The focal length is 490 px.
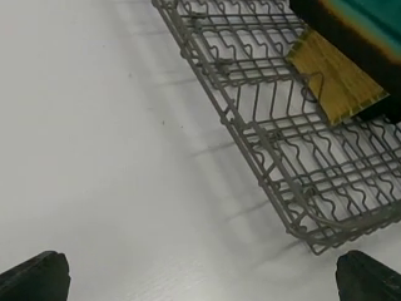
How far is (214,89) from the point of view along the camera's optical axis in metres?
0.626

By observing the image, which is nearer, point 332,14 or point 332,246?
point 332,246

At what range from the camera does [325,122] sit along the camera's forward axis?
0.664m

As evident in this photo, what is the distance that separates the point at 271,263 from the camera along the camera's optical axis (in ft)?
1.646

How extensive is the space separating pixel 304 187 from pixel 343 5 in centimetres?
21.3

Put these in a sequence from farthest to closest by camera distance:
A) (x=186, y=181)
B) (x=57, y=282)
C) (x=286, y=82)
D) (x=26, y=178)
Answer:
(x=286, y=82), (x=186, y=181), (x=26, y=178), (x=57, y=282)

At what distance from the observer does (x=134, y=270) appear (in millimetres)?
444

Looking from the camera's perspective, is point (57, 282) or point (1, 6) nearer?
point (57, 282)

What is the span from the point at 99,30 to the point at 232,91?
0.585ft

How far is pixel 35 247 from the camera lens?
425 mm

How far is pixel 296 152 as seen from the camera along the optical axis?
0.608 metres

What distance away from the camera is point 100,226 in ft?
1.505

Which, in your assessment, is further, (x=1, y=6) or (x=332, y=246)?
(x=1, y=6)

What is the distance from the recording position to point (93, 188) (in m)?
0.481

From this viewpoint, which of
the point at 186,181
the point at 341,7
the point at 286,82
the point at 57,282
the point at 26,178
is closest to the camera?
the point at 57,282

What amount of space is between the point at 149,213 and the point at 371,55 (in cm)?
30.4

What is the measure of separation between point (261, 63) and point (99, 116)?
10.21 inches

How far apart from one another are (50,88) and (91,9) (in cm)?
15.0

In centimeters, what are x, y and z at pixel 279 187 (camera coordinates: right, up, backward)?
(9.0, -4.2, -55.2)

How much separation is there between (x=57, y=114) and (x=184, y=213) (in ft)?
0.548

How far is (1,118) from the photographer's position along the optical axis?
0.492 m

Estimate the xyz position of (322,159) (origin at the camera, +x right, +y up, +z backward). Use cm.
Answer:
(15.5, -1.3, -61.9)

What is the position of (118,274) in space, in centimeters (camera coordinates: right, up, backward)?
(-7.4, -11.3, -43.6)
